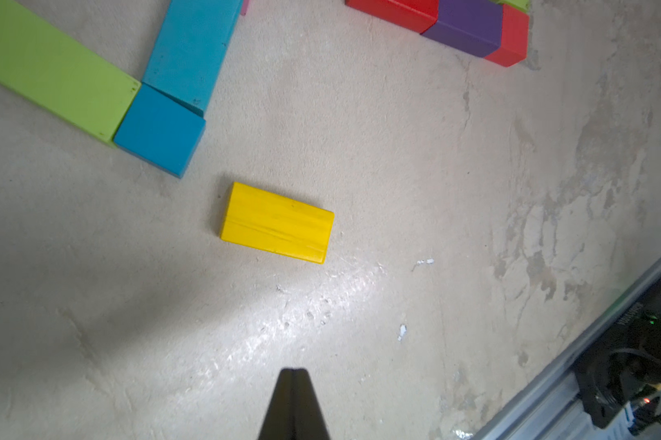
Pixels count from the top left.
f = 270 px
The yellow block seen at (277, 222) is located 7.3 centimeters from the end effector's fingertips.
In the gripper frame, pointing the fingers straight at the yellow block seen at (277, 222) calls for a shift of 1.1 centimeters to the left and 2.5 centimeters up.
